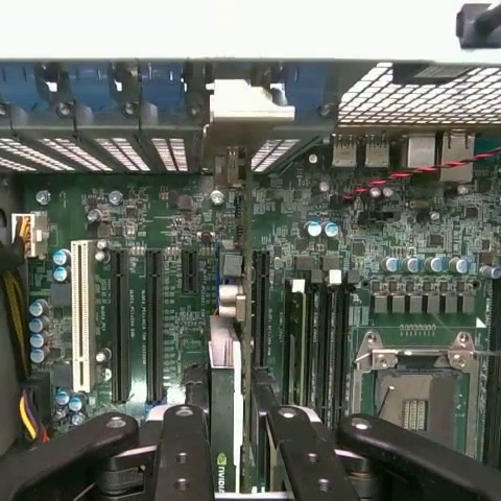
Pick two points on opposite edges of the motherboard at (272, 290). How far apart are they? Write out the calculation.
True size: about 27.6 cm
Edges: (28, 280), (493, 300)
Size in the image = sqrt((493 - 28)^2 + (300 - 280)^2) = 465 px
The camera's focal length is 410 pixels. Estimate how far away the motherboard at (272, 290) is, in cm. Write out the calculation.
Distance = focal length * true size / size in the image = 410 * 27.6 / 465 = 24.3 cm
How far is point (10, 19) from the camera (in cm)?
8.6
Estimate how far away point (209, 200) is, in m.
0.238
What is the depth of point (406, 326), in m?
0.243
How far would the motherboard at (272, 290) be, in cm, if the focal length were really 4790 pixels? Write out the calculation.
Distance = focal length * true size / size in the image = 4790 * 27.6 / 465 = 284.3 cm
